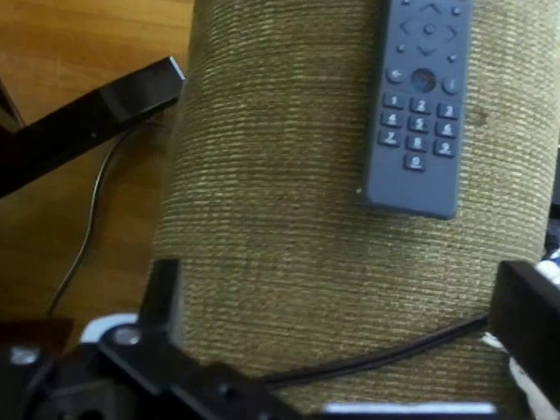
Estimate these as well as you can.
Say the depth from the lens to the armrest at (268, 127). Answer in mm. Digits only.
316

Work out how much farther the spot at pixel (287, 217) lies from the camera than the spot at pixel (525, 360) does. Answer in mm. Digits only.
156

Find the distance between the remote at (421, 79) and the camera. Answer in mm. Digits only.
289

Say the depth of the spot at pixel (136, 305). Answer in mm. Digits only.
1004

